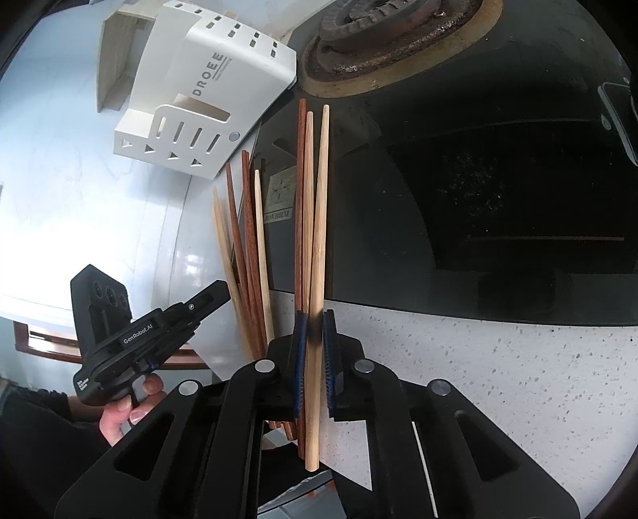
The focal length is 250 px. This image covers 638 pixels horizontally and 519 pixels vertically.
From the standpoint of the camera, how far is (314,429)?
0.11 m

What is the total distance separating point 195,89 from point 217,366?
0.29 m

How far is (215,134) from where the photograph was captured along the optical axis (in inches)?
9.30

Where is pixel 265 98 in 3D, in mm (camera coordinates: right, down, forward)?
(-53, -160, 200)

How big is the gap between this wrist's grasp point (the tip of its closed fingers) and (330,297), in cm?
1.8

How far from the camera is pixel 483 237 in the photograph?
77 millimetres

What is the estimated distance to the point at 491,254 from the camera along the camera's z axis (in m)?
0.07

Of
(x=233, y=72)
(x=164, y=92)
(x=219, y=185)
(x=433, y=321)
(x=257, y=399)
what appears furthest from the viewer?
(x=219, y=185)

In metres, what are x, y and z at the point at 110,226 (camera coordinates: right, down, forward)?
(-0.429, -0.071, 0.366)

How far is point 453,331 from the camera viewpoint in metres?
0.09

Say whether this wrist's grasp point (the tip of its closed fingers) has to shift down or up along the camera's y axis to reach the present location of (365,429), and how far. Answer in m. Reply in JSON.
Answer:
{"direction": "down", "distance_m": 0.051}

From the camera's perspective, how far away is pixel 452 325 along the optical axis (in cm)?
8.7

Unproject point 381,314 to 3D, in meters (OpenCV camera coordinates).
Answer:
(0.029, 0.025, 0.112)

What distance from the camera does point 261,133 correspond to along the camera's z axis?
0.23m

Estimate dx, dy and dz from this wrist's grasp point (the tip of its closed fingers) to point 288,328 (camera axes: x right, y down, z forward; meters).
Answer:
(-0.022, 0.008, 0.029)

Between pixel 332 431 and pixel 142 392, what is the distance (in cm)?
16.4

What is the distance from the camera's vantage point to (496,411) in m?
0.06

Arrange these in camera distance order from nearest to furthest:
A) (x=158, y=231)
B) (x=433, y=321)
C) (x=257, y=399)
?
(x=257, y=399), (x=433, y=321), (x=158, y=231)

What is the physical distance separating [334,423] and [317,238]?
0.11 meters

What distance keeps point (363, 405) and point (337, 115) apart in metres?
0.16

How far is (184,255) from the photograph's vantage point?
388 millimetres

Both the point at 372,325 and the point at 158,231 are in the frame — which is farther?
the point at 158,231

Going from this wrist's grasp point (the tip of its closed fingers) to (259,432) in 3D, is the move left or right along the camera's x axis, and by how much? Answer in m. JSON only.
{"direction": "left", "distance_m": 0.018}

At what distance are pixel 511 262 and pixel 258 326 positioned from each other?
0.15 metres

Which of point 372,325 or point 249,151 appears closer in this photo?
point 372,325

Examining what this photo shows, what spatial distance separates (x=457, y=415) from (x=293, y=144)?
19.6 cm

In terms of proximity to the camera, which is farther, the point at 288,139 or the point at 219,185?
the point at 219,185
